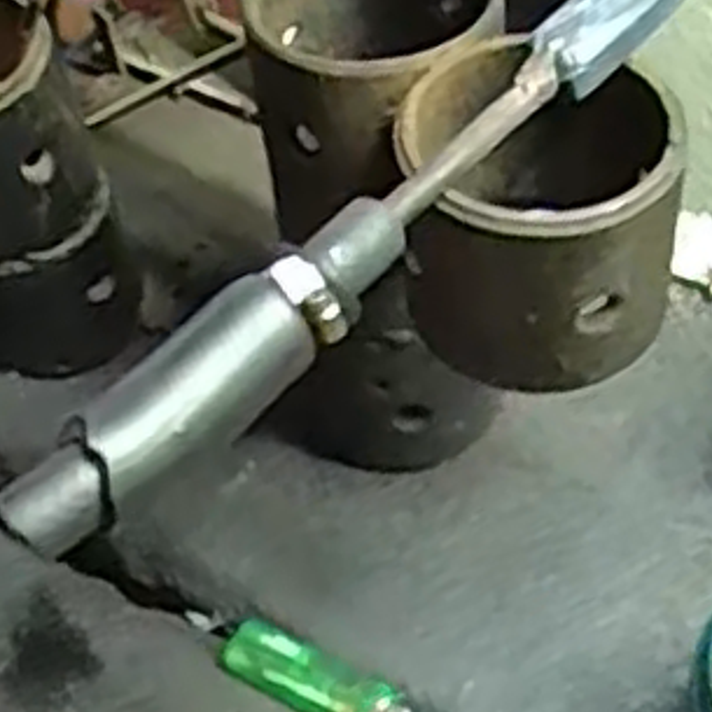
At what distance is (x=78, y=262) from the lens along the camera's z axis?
0.612m

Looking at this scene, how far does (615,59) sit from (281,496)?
27.2 cm

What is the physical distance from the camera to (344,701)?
1.815 feet

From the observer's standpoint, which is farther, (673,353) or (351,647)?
(673,353)

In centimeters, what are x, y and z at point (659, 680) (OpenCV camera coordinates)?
(11.8, 12.5, 54.4)

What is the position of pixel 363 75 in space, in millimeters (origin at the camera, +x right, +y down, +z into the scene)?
(2, -89, 439)

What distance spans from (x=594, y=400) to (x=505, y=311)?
0.716ft

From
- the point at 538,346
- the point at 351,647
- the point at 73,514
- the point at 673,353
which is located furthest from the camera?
the point at 673,353

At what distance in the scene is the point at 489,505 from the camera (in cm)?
60.0

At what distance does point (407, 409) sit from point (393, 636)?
9.0cm

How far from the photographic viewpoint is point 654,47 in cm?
77.8

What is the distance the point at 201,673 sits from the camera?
0.575 meters

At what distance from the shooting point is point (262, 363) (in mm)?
358

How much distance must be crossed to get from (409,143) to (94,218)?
234 millimetres

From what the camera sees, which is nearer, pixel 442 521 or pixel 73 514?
pixel 73 514

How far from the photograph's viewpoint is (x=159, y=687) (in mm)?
575

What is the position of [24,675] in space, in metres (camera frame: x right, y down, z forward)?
(-0.134, 0.129, 0.589)

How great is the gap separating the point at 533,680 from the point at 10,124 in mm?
294

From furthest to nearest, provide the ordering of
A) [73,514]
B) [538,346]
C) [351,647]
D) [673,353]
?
[673,353]
[351,647]
[538,346]
[73,514]

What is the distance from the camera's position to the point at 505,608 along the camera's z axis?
568mm

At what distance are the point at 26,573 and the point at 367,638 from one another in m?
0.156

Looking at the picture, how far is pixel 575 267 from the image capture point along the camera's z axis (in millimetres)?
399

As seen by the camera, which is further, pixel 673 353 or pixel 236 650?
pixel 673 353
